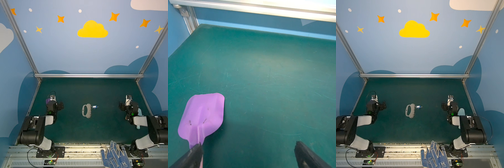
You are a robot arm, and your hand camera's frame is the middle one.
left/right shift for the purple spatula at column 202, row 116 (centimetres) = 7.4 to the left
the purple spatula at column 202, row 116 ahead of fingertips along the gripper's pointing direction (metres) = 0.064
